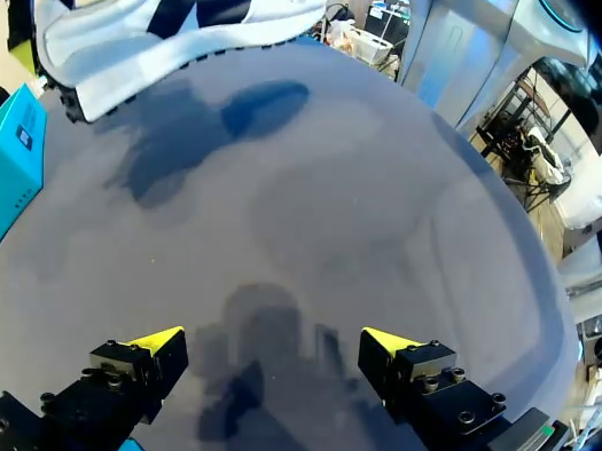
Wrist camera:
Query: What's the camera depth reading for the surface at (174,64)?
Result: 13.8 centimeters.
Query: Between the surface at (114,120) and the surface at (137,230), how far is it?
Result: 24.6 centimeters.
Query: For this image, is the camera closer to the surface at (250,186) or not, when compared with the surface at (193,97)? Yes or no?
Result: Yes.
